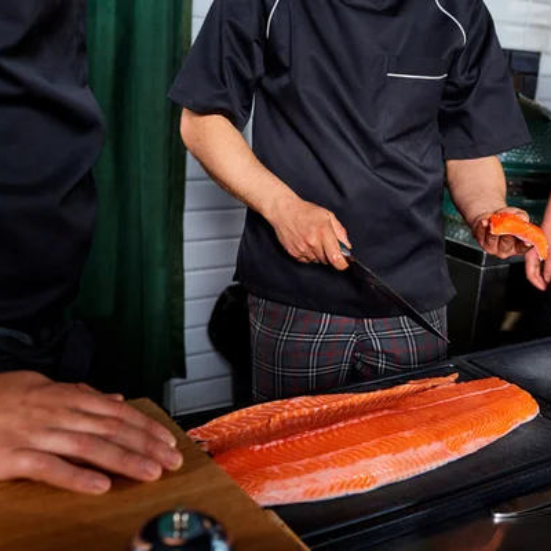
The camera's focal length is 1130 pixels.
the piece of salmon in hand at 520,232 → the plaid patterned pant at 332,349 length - 0.4 meters
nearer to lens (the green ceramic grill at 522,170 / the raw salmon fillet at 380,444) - The raw salmon fillet
